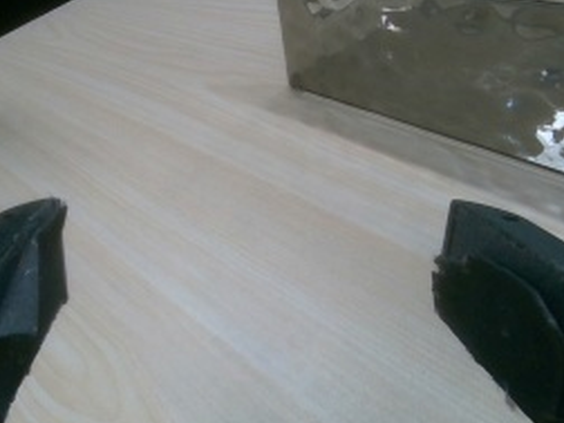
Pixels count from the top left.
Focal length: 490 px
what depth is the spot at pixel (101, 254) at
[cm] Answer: 23.4 cm
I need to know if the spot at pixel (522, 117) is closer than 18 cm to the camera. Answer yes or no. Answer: no
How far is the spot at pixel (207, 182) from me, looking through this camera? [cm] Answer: 26.3 cm
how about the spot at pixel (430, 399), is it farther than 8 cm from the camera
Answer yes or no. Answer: yes
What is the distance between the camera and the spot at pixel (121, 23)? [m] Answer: 0.432 m
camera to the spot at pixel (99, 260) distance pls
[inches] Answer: 9.1 in
